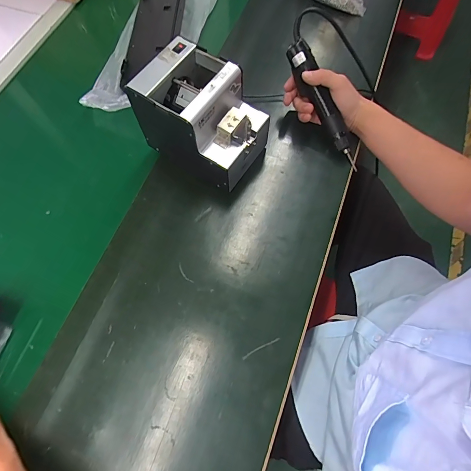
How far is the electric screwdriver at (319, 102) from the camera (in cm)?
54.2
